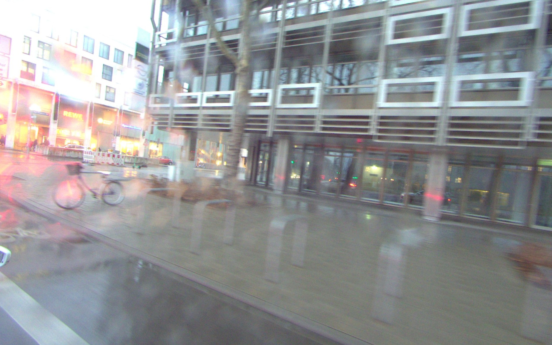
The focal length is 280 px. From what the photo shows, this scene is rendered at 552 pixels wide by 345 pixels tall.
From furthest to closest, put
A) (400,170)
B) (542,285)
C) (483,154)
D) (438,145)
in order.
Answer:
1. (400,170)
2. (483,154)
3. (438,145)
4. (542,285)

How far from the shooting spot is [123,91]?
179 feet

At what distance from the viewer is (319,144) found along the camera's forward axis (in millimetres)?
17489

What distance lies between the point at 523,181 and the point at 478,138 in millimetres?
5366

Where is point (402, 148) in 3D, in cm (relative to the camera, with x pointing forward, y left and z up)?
(1510, -668, 162)

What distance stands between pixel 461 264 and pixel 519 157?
10164 millimetres

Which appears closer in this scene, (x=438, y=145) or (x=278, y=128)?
(x=438, y=145)

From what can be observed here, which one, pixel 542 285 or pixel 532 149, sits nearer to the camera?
pixel 542 285

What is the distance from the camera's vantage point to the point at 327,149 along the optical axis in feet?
57.6

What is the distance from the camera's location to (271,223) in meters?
7.99

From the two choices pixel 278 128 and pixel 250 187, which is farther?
pixel 250 187

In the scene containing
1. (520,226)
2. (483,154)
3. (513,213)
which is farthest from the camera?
(513,213)

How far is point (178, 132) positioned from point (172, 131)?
8.74 ft

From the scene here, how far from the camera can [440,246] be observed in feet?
24.5

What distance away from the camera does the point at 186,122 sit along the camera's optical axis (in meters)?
17.3

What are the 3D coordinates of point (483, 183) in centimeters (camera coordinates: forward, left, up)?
(1727, -1257, -19)

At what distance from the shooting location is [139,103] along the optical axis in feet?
61.0

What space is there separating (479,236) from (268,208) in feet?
23.7

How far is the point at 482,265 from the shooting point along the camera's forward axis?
596cm

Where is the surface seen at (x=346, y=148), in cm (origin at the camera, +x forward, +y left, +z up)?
(1668, -404, 180)

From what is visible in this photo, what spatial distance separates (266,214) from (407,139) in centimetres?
714

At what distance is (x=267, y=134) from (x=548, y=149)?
12.0 meters

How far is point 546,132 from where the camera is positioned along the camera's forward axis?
9.08 m
